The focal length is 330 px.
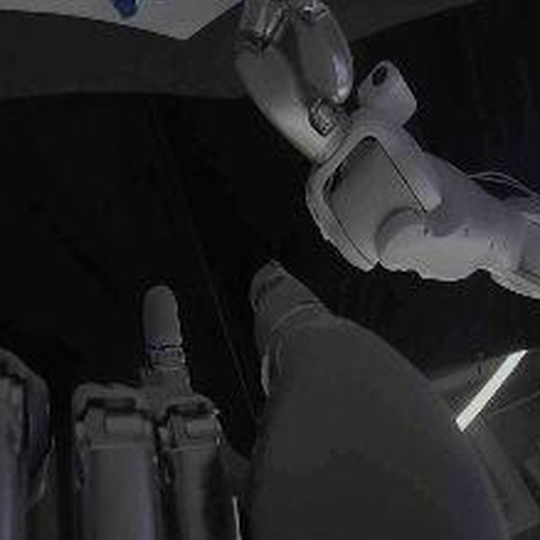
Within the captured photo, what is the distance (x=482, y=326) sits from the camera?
123.4 cm

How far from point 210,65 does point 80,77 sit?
0.252 meters

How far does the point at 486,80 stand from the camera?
1.146m

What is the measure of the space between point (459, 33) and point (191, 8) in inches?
49.83

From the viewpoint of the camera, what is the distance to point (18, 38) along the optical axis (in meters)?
0.220

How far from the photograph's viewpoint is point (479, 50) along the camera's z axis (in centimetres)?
113.4

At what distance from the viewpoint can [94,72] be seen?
1.205ft

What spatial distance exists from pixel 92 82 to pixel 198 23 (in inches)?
5.97

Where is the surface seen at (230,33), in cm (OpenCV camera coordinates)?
(-5.3, -28.3, 45.5)

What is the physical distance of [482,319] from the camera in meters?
1.230

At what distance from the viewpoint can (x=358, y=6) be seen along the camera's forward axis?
517 millimetres

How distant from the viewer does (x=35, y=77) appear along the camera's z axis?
29.3cm

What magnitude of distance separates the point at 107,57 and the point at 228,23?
0.539ft

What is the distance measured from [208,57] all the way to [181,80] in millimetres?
72

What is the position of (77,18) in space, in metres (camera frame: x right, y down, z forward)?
(-0.169, -0.196, 0.250)

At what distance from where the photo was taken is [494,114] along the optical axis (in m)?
1.137

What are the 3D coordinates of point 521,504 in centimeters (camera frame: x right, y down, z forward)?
(179.3, 118.6, 167.4)
